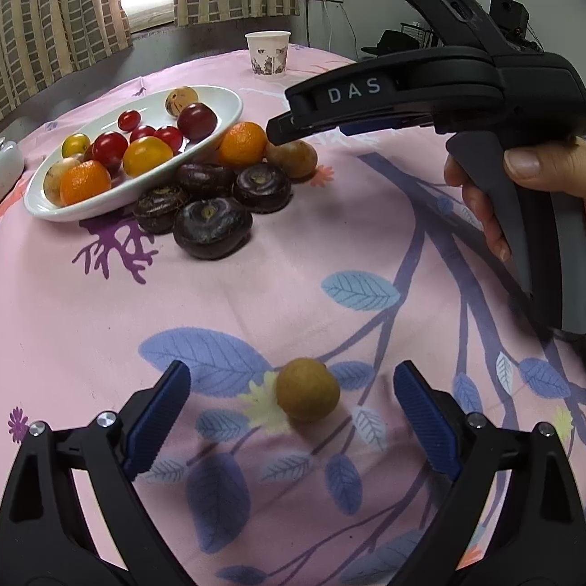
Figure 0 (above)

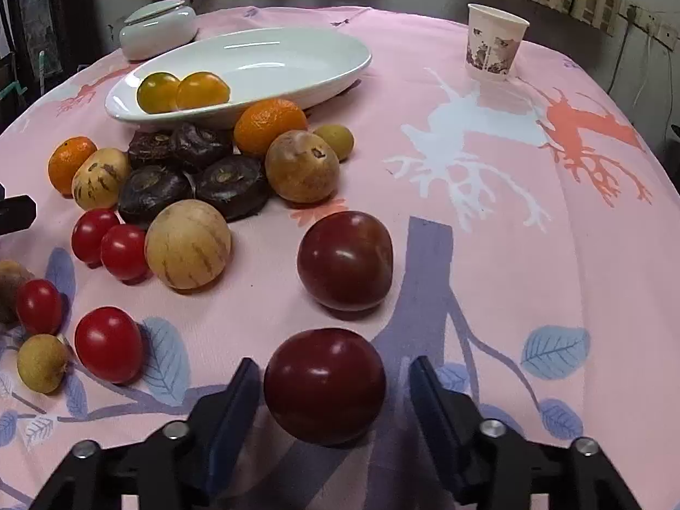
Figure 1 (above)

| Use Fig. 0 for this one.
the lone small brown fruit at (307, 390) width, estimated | 0.026 meters |
